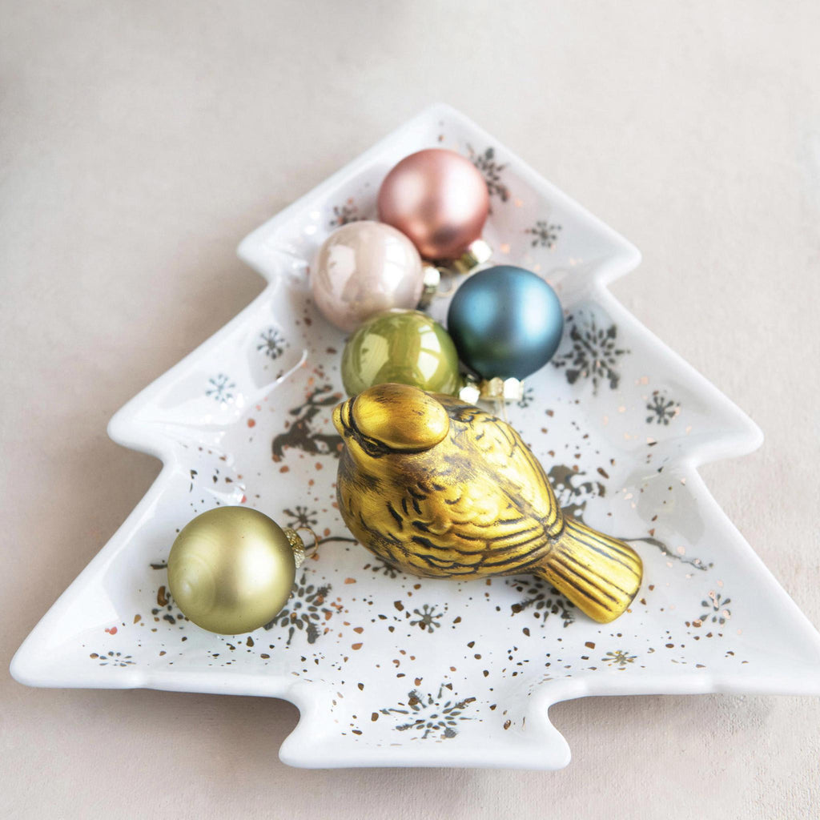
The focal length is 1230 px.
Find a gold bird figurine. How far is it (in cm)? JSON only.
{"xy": [468, 500], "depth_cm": 33.6}
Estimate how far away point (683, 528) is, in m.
0.363
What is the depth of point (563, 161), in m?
0.487
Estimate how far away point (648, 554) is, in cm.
36.6
